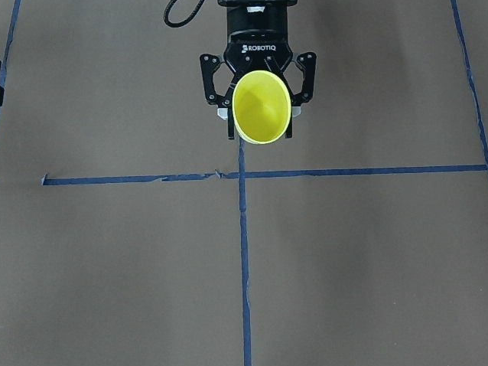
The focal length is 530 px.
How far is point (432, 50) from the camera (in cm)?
94.9
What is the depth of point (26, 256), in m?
0.770
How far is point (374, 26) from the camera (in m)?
0.960
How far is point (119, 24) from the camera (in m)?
0.936
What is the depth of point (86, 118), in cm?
86.3
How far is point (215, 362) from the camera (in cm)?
72.4
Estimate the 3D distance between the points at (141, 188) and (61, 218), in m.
0.124
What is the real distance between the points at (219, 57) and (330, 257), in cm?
35.2
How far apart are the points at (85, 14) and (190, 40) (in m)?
0.194
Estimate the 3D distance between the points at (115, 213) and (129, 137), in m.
0.122
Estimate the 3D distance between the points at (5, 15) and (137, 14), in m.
0.228
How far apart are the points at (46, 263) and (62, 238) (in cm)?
3.9
